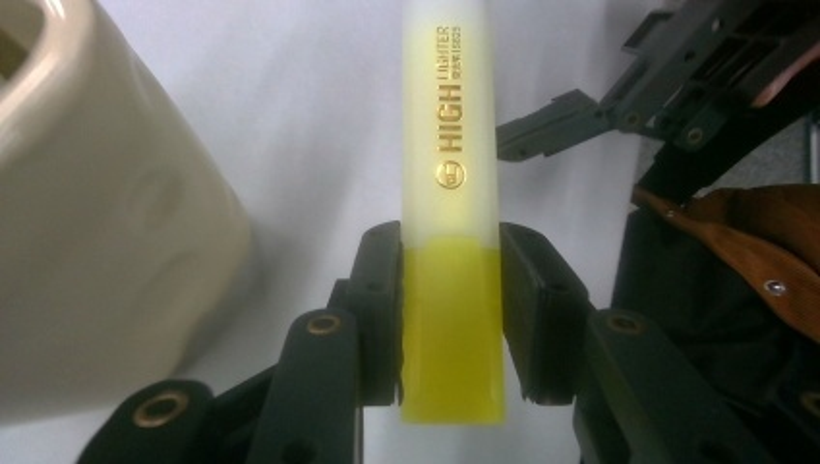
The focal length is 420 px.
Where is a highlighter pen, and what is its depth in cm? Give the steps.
Pixel: (451, 341)
Opposite edges: (403, 211), (496, 211)
Apparent size = 496 - 403 = 93 px
Physical size ≈ 1.9 cm
Distance = focal length · physical size / apparent size = 420 · 1.9 / 93 = 8.6 cm
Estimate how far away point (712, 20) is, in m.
0.12
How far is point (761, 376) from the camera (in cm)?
21.7
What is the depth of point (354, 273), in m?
0.08
